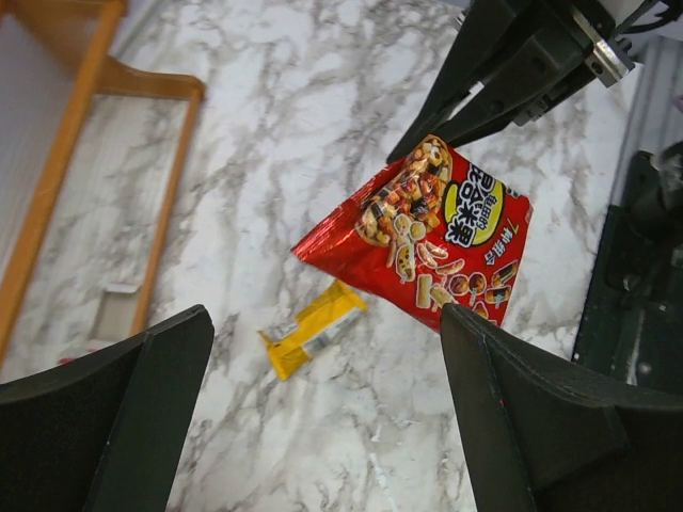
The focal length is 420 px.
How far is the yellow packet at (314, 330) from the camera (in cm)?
45.9
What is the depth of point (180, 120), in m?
0.576
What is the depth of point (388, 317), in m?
0.492
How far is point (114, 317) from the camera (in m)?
0.482
